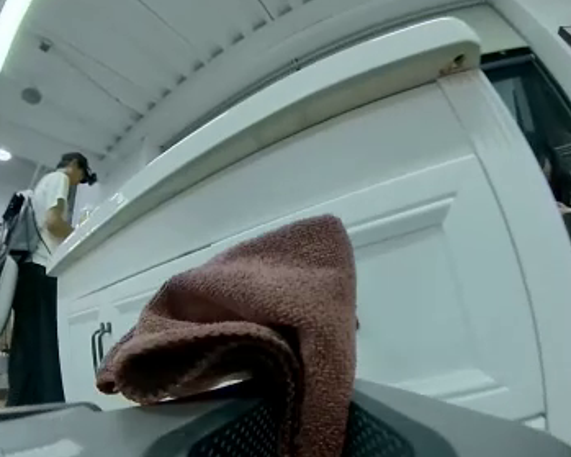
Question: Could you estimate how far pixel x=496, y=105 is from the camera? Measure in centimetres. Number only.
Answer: 17.5

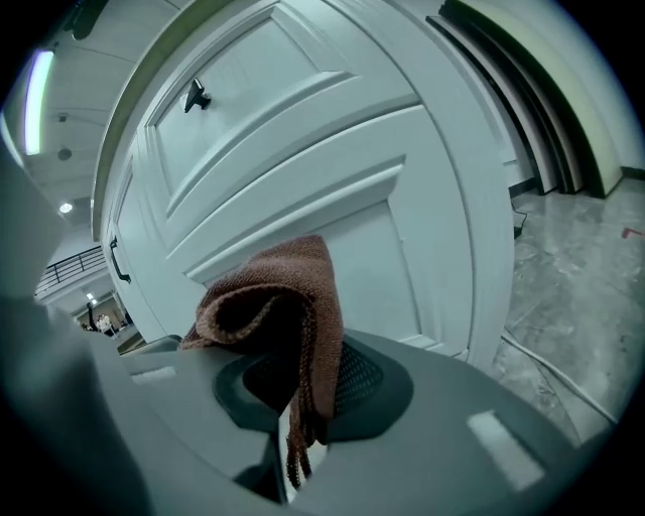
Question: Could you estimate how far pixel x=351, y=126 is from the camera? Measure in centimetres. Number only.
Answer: 7.9

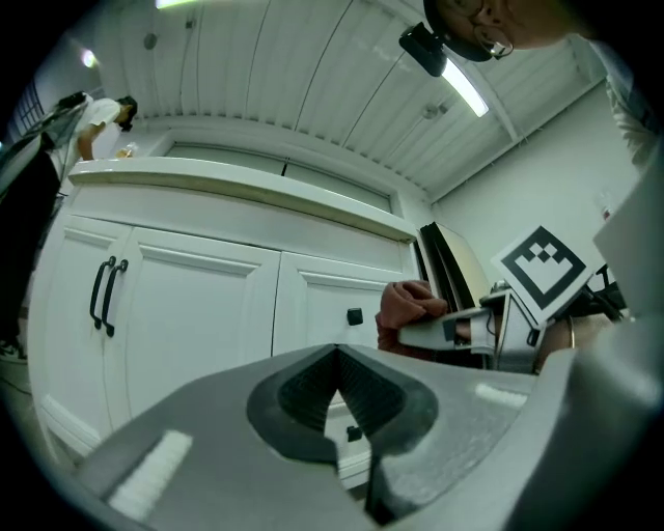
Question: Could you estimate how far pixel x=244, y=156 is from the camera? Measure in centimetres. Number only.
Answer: 170.3

